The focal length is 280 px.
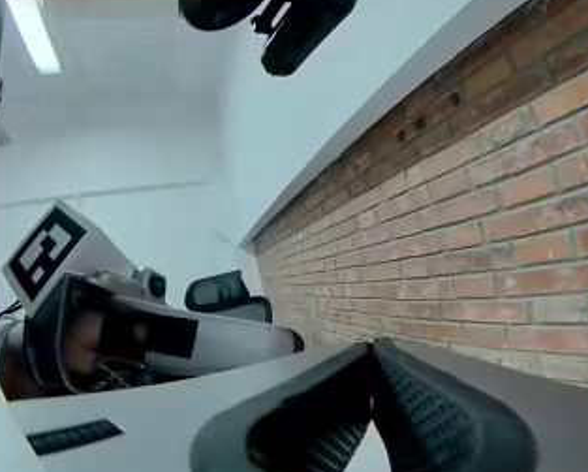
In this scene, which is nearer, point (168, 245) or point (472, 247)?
point (472, 247)

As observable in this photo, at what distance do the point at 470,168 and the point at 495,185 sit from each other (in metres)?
0.07

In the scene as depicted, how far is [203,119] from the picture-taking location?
3174 mm

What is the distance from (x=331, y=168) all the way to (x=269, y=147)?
0.41 meters

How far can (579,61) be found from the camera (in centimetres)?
24.7

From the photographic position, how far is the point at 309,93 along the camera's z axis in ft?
2.89

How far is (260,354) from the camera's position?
15.0 centimetres

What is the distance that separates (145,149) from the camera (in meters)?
2.96

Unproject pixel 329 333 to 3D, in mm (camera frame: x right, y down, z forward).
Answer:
(173, 518, 1478)

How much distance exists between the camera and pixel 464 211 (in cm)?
55.3

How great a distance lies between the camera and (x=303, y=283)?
172.2 centimetres

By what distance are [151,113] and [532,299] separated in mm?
3646

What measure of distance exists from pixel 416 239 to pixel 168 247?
2719 mm

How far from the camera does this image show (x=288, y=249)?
1.89 metres

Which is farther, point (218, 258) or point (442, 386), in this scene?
point (218, 258)

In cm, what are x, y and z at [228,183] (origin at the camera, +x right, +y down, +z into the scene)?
(-71.3, -54.9, 306.6)

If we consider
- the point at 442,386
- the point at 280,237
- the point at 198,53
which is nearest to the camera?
the point at 442,386

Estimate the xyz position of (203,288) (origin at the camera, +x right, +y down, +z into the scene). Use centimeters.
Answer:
(-50.6, 29.4, 162.8)

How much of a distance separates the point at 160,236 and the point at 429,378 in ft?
10.38

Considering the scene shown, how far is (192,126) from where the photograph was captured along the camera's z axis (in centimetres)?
313.1

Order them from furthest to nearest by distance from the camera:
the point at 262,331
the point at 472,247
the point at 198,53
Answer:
the point at 198,53 > the point at 472,247 > the point at 262,331

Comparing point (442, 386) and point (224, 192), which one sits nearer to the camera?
point (442, 386)

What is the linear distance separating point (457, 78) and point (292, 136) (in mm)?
696
